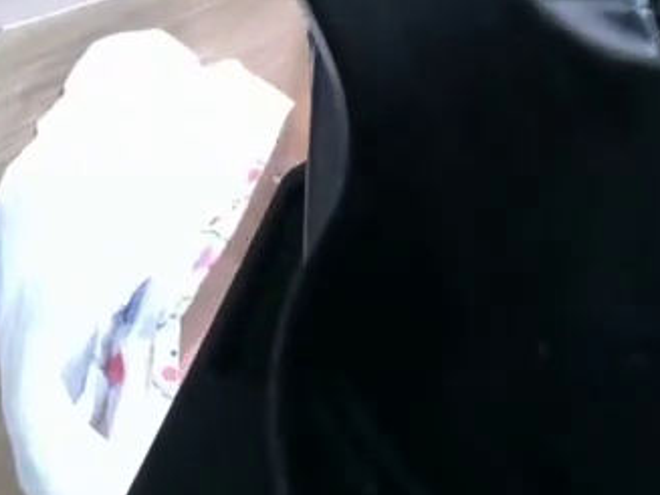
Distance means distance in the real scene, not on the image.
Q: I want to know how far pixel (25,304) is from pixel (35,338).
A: Measured point to point, pixel (25,304) and pixel (35,338) are 1.8 cm apart.
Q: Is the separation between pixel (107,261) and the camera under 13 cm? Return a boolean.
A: false
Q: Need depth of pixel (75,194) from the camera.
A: The depth at pixel (75,194) is 32.0 cm.
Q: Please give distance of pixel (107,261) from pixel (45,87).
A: Measured point to point, pixel (107,261) and pixel (45,87) are 10.0 cm apart.
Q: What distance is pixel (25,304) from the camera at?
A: The range from the camera to pixel (25,304) is 33.7 cm.
